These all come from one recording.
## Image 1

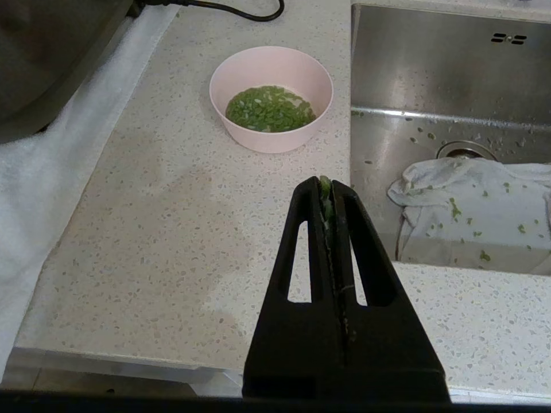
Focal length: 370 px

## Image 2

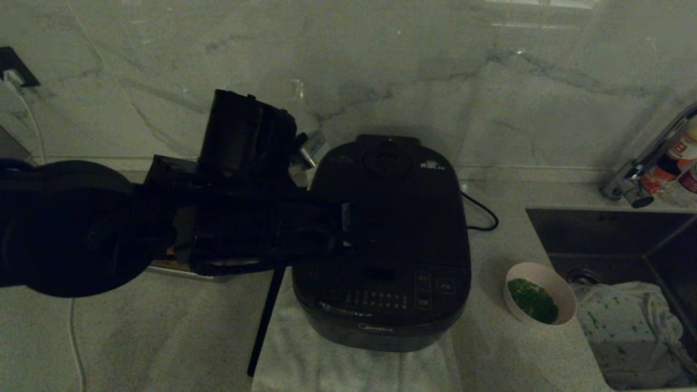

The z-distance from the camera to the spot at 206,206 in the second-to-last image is three hundred thirty-five millimetres.
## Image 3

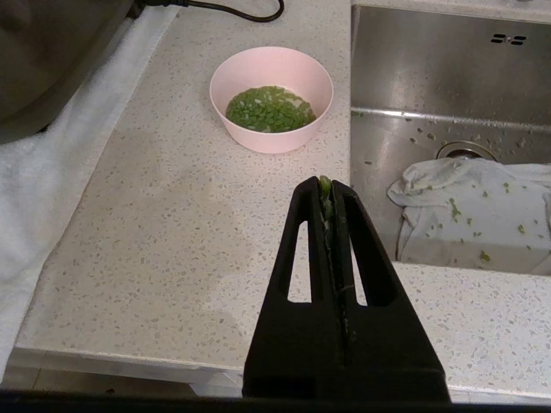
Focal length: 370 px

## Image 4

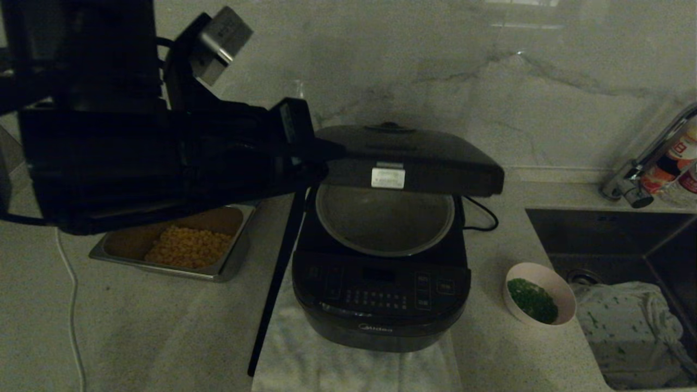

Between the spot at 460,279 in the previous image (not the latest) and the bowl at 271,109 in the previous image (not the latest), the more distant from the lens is the bowl at 271,109 in the previous image (not the latest).
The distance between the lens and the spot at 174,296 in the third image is two hundred ninety-five millimetres.
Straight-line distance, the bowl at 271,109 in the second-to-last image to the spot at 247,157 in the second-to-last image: sixty-two millimetres.
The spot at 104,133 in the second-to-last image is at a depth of three hundred seventy-seven millimetres.
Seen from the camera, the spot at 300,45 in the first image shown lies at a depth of four hundred forty-four millimetres.
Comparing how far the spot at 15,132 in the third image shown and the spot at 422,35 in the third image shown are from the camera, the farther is the spot at 422,35 in the third image shown.
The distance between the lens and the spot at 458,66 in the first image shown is five hundred fifty-seven millimetres.
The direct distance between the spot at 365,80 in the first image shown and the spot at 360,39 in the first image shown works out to seventy-three millimetres.
